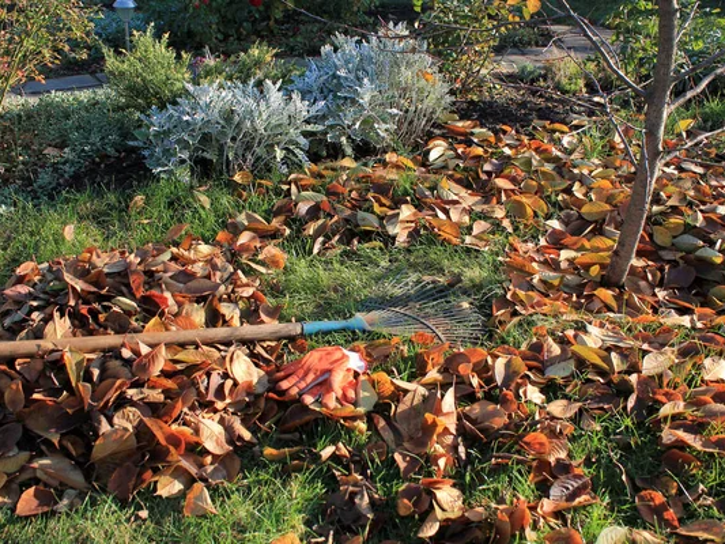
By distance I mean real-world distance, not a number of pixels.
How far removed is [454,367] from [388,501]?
1.82 feet

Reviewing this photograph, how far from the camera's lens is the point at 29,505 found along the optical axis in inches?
85.9

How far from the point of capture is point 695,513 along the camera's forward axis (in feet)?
7.22

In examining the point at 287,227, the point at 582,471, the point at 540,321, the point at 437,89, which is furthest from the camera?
the point at 437,89

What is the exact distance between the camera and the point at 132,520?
2167 mm

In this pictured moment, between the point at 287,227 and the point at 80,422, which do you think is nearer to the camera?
the point at 80,422

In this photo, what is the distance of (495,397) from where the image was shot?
8.43 feet

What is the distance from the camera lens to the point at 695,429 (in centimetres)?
239

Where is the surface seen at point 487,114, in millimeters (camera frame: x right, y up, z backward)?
(714, 897, -4581)

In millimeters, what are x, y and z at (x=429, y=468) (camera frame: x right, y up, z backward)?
(192, -565, -2304)

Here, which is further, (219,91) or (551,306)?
(219,91)

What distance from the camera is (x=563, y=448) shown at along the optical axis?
2.34 m

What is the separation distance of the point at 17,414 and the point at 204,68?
2481 millimetres

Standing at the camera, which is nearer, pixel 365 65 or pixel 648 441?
pixel 648 441

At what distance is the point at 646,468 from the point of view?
92.1 inches

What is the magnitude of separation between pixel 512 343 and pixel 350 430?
721 mm

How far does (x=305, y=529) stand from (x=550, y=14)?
6.84 metres

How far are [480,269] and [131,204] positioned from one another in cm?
159

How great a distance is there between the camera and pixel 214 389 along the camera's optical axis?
8.17ft

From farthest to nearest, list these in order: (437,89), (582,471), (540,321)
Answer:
(437,89) → (540,321) → (582,471)

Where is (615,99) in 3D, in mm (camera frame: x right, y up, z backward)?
(1525, 1037, -4847)

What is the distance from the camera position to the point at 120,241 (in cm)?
343

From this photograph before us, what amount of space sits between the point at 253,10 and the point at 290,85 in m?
2.35
